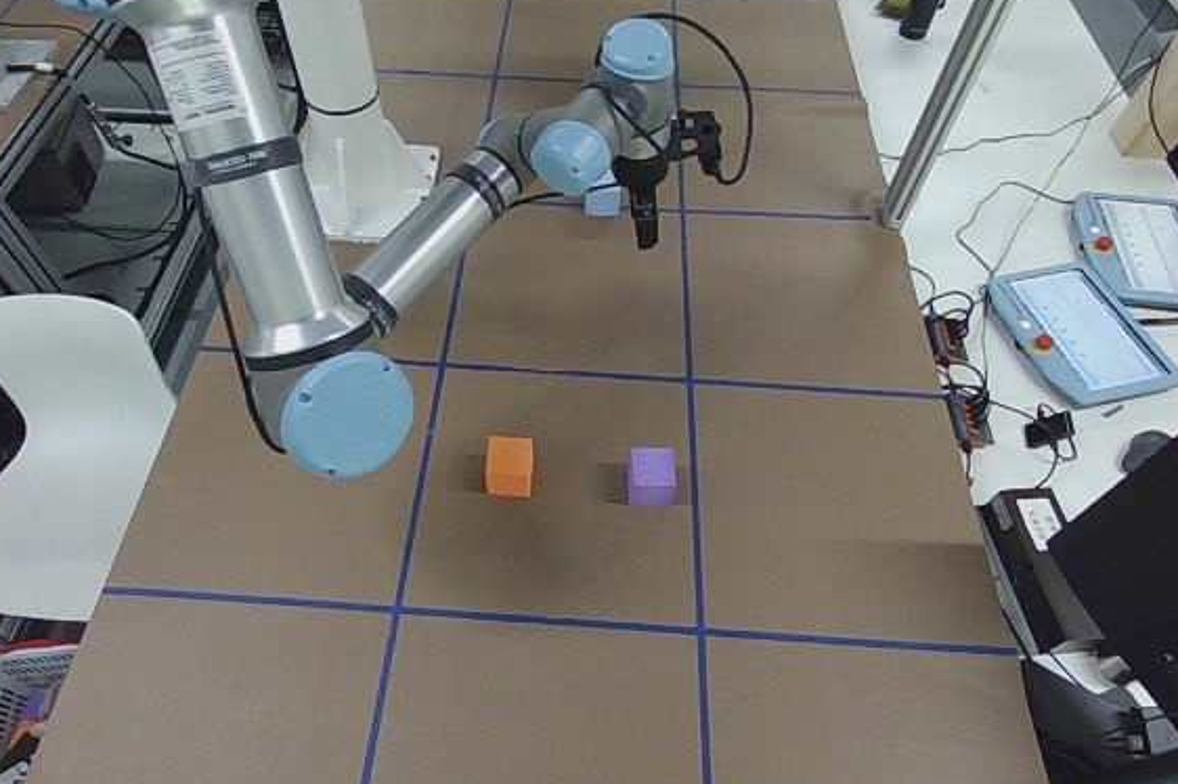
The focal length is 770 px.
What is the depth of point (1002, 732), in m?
0.932
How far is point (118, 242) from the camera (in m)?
2.425
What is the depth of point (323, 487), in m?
1.119
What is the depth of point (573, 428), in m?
1.179
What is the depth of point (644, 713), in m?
0.944
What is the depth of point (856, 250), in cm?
139.9
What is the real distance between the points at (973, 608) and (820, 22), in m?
1.437
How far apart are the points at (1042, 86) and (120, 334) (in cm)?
212.4
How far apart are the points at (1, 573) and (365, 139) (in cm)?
105.8
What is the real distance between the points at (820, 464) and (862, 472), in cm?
6.0
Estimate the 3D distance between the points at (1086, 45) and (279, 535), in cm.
221.9
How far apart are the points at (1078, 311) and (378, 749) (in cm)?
139.8
